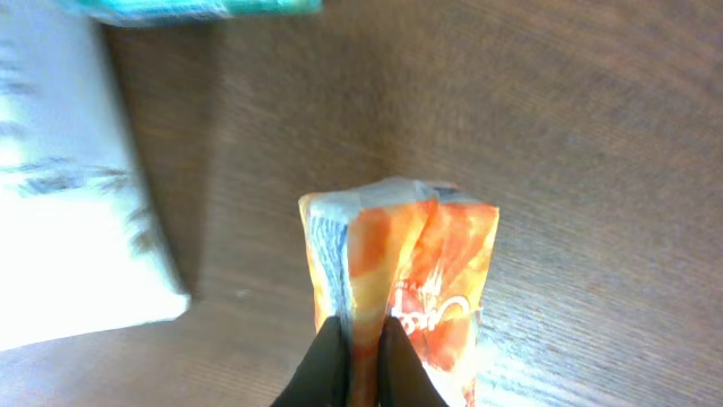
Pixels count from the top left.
I need to move sideways to line up with the green packet @ (154, 17), and the move is 66mm left.
Relative to the camera, the green packet @ (154, 17) sits at a depth of 116mm.
